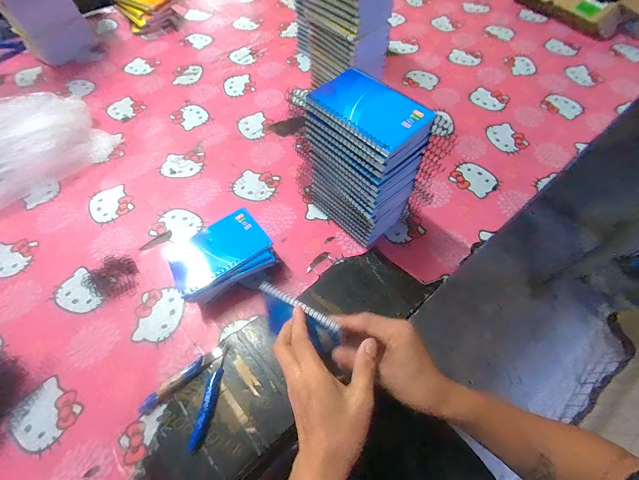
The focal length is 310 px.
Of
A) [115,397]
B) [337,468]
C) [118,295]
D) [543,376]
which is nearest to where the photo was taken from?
[337,468]

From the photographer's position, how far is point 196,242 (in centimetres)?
46.4

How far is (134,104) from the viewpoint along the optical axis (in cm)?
72.6

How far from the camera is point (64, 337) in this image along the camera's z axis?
0.457 metres

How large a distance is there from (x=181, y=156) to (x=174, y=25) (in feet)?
1.769

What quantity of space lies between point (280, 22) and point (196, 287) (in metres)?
0.850

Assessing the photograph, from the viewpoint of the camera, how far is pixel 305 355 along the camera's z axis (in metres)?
0.315

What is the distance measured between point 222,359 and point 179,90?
64.7 cm

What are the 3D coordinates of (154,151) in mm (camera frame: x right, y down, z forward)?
(-341, -183, 650)

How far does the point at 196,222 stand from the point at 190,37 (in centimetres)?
65.1

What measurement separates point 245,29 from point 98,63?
41.0 centimetres

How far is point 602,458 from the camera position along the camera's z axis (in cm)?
31.8

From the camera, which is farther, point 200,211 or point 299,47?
point 299,47

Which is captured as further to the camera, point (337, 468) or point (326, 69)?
point (326, 69)

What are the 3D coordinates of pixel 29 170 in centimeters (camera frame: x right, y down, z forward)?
(-54.3, -13.1, 58.9)

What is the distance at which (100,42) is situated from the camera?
886 mm

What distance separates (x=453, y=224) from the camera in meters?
0.548

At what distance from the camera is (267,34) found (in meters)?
0.891

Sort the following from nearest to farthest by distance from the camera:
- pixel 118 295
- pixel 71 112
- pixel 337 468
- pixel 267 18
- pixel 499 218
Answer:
pixel 337 468 → pixel 118 295 → pixel 499 218 → pixel 71 112 → pixel 267 18

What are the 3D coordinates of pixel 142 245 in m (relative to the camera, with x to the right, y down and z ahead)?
(-0.300, 0.010, 0.533)

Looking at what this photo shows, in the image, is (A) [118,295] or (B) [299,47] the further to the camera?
(B) [299,47]

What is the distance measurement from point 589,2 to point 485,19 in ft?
0.801

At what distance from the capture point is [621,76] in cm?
79.8
